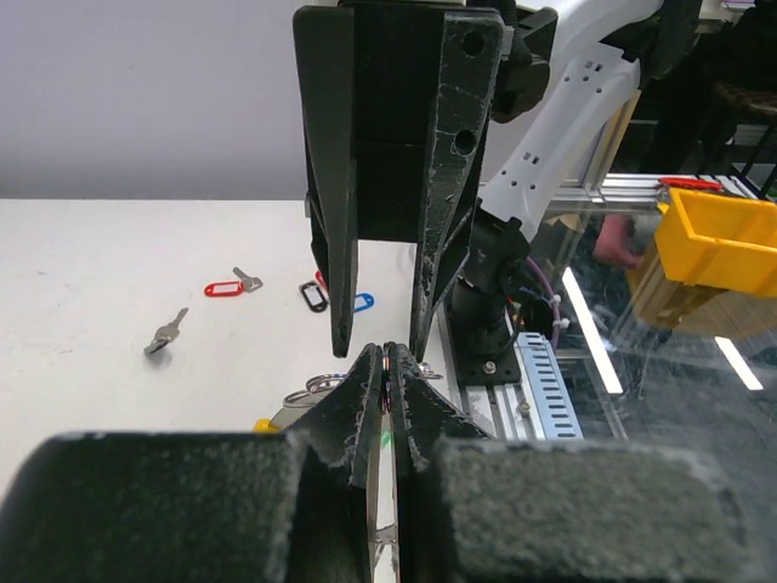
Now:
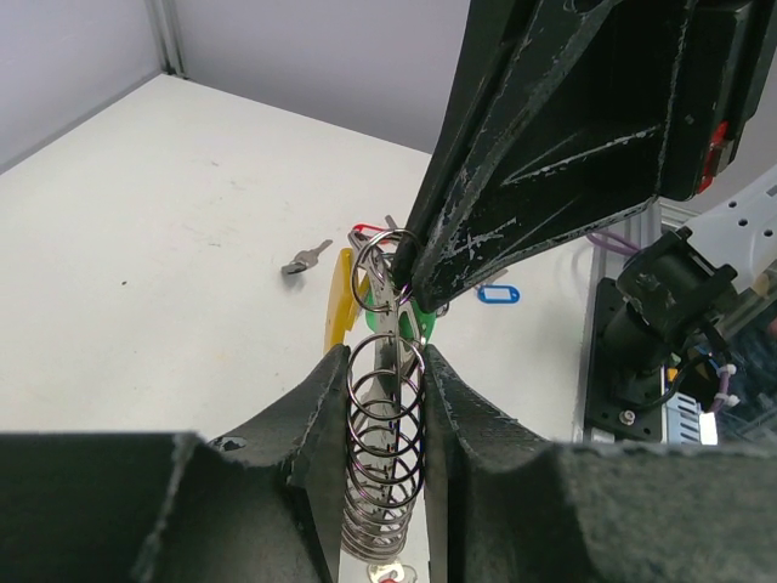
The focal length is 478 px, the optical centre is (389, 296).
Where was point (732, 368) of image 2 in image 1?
[557, 297]
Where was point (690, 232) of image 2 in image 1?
[481, 200]
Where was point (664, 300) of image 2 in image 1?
[477, 257]
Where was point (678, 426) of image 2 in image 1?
[531, 359]
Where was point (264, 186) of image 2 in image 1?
[102, 279]
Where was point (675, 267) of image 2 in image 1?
[477, 231]
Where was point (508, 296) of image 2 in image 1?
[364, 303]
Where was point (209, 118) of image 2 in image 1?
[22, 230]
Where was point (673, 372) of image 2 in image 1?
[516, 317]
